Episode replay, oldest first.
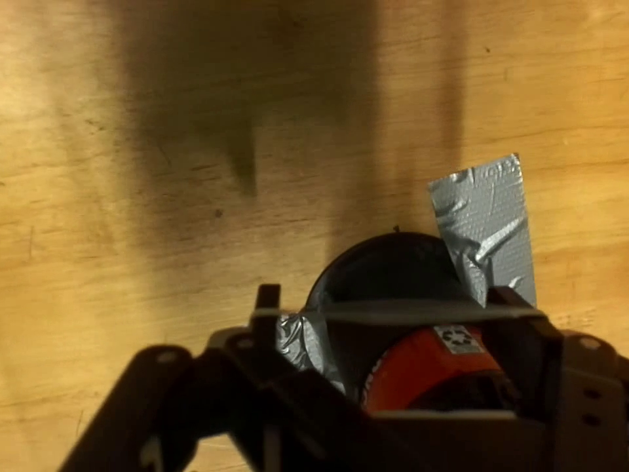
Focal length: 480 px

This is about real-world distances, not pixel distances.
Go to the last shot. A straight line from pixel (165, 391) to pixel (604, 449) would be 0.080 metres long.
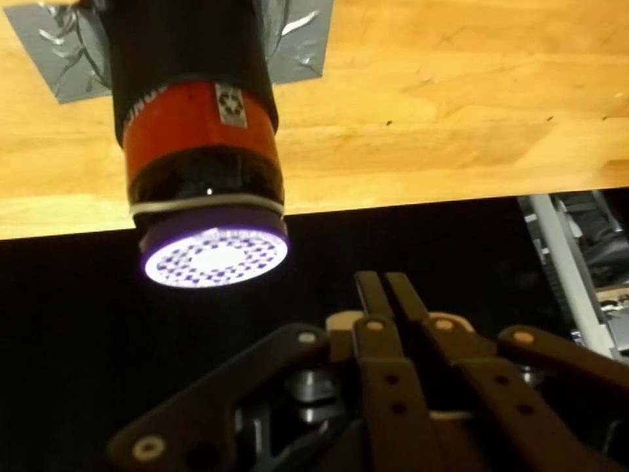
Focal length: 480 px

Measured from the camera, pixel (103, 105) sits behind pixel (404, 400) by 0.213 metres.
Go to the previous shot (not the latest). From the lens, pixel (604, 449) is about 0.079 metres away.
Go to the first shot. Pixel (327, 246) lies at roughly 0.253 metres from the camera.
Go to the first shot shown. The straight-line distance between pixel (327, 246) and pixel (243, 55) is 0.102 metres.
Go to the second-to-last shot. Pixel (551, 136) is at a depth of 0.249 metres.
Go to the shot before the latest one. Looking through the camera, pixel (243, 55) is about 0.213 metres away.
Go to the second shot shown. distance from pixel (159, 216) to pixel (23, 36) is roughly 0.141 metres
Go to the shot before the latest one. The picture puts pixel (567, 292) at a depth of 0.286 metres.
